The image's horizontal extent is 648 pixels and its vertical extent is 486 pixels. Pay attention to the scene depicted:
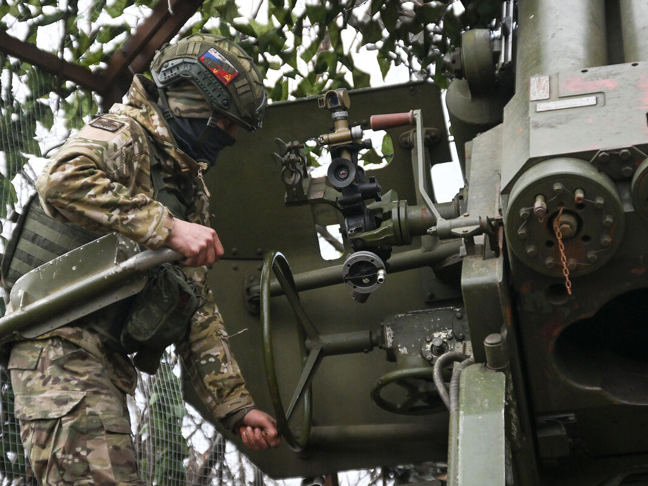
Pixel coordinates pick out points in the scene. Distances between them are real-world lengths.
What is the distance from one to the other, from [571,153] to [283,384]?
90.5 inches

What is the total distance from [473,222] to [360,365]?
5.61 feet

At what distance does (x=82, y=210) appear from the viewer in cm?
344

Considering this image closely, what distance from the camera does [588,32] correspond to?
11.6 ft

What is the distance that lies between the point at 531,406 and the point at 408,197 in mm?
1849

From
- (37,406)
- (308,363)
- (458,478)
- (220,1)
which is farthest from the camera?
(220,1)

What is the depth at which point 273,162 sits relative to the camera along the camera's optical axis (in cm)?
498

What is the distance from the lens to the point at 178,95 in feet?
13.1

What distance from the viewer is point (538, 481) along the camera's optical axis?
338 centimetres

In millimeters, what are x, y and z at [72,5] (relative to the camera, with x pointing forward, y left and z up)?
(5419, 1298, 1227)

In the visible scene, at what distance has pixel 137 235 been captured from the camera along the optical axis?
11.2ft

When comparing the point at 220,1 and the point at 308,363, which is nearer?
the point at 308,363

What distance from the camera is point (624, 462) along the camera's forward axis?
3.47 m

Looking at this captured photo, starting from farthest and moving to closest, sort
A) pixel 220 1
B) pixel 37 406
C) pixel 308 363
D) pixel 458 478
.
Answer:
pixel 220 1, pixel 308 363, pixel 37 406, pixel 458 478

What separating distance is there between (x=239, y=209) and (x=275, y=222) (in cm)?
19

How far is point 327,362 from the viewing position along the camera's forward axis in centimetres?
486

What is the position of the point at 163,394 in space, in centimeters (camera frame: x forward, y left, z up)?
(502, 77, -73)

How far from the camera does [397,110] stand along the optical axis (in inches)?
194

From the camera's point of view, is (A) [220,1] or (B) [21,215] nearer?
(B) [21,215]

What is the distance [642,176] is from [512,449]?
90cm

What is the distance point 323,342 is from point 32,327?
138cm

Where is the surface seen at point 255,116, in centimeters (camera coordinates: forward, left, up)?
(413, 27, 50)

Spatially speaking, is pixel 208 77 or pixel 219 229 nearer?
pixel 208 77
